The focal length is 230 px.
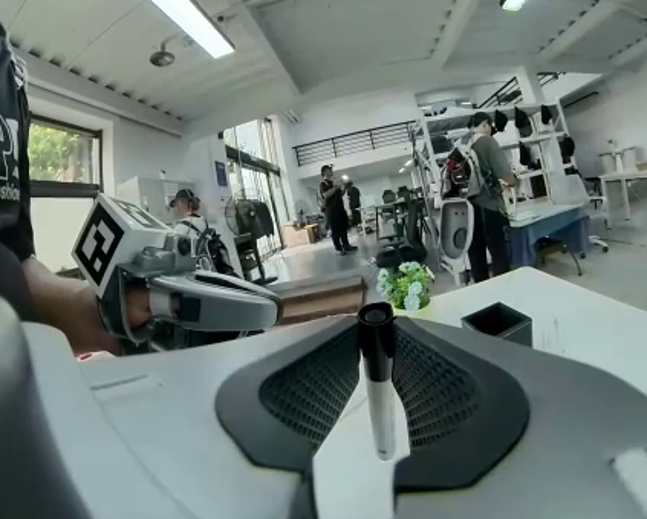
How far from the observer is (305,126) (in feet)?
14.345

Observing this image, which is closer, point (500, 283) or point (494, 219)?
point (500, 283)

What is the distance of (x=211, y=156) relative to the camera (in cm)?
382.2

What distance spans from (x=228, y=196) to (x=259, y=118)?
5.936 ft

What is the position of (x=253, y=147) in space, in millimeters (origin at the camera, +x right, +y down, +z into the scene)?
(-1704, -2457, 4930)

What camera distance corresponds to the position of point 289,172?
483.7 centimetres

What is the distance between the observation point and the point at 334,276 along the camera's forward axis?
330.0cm

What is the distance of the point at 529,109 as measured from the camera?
162.9cm

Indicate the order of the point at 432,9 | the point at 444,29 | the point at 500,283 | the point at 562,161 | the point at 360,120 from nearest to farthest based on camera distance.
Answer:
the point at 500,283
the point at 432,9
the point at 444,29
the point at 562,161
the point at 360,120

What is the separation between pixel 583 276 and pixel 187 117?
5.152m

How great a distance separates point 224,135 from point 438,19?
4328mm

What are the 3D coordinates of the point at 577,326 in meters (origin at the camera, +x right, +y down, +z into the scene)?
(0.506, 0.180, 0.309)

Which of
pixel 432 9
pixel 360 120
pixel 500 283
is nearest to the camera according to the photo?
pixel 500 283

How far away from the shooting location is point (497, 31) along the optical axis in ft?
4.474

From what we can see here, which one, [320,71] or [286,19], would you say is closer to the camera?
[286,19]

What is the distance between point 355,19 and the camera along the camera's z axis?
143.9 cm

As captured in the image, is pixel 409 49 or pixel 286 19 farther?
pixel 409 49

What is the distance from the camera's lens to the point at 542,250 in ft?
4.847

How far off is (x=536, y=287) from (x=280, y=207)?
208.08 inches

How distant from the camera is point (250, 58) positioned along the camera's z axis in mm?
1897

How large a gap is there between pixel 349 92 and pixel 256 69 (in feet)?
3.883

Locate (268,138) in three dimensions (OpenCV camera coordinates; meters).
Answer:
(-1.360, -2.669, 4.864)

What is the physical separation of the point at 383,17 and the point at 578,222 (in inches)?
105.88
